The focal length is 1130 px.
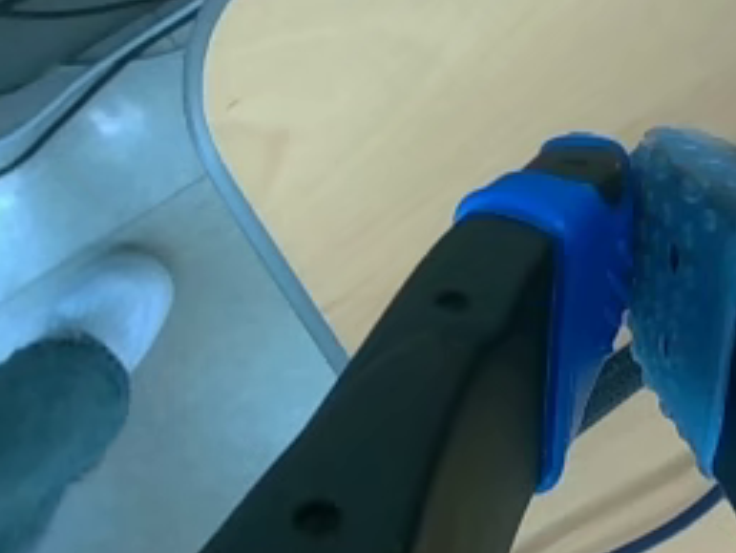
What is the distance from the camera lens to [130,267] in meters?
1.169

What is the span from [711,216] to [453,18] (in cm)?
26.3

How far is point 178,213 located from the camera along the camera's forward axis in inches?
46.78

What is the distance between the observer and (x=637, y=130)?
36.2 cm

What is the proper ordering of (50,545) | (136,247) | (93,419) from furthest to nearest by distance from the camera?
1. (50,545)
2. (136,247)
3. (93,419)

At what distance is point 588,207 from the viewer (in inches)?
4.36

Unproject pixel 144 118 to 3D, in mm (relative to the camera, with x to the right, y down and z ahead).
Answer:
(-222, -161, 1166)

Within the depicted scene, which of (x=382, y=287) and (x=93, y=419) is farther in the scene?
(x=93, y=419)

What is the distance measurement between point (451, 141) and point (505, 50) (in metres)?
0.035

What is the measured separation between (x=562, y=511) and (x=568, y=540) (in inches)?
0.44

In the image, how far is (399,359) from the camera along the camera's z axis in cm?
8.6

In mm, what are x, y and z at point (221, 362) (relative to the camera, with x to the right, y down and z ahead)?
(-148, 86, 1225)

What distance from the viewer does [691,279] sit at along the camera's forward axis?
0.113m

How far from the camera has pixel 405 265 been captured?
0.384 meters

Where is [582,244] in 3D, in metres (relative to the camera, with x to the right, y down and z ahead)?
(0.021, -0.003, 0.110)

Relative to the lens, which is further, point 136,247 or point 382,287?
point 136,247

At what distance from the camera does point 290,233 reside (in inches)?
15.15

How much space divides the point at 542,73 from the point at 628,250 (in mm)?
242

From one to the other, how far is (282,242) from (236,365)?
2.791 ft

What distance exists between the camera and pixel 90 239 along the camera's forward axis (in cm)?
120.4

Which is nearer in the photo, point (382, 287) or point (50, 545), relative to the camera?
point (382, 287)

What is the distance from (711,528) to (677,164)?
0.310m

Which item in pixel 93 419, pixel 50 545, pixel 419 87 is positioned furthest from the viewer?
pixel 50 545
